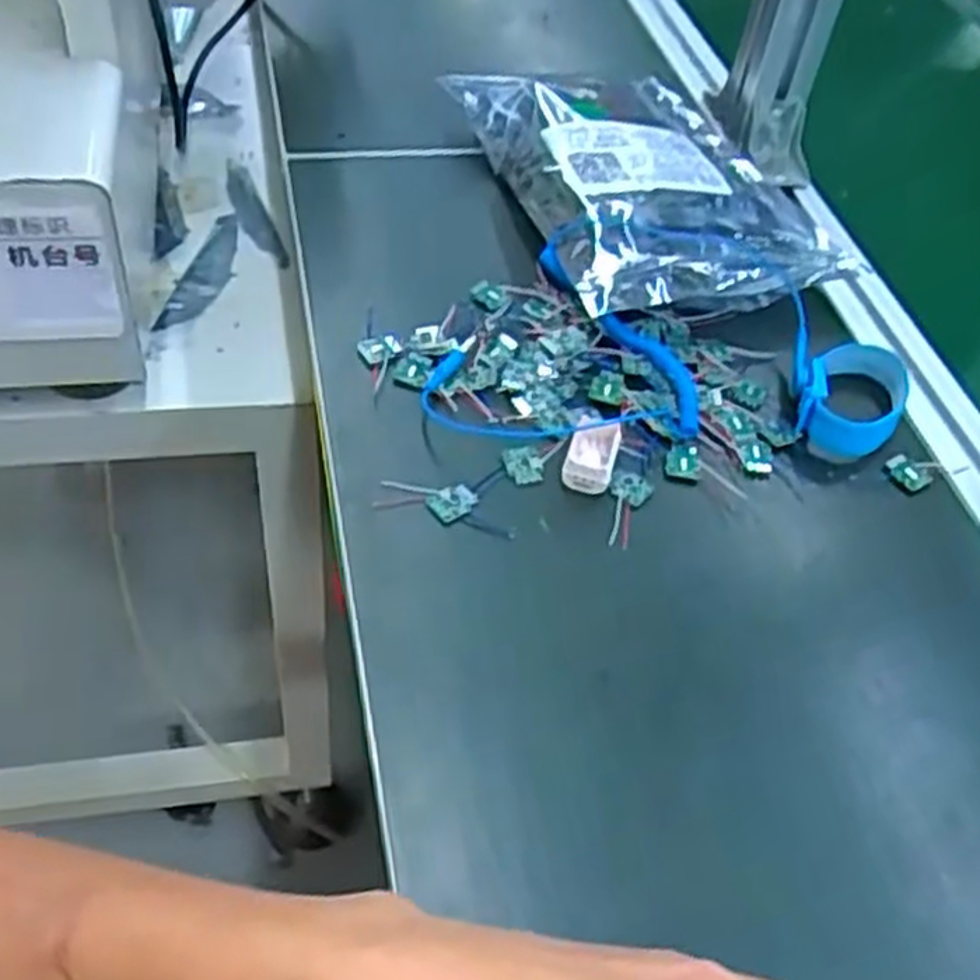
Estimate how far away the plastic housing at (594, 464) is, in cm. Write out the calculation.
Edges: (604, 425), (587, 495)
True size ≈ 3.4 cm
Size in pixels = √((604 − 587)² + (495 − 425)²) = 72 px
Focal length ≈ 1020 px
Depth = focal length × true size / size in pixels = 1020 × 3.4 / 72 = 48.2 cm
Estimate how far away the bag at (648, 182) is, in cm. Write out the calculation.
Edges: (440, 78), (853, 267)
True size ≈ 27.6 cm
Size in pixels = √((853 − 440)² + (267 − 78)²) = 454 px
Depth = focal length × true size / size in pixels = 1020 × 27.6 / 454 = 62.0 cm
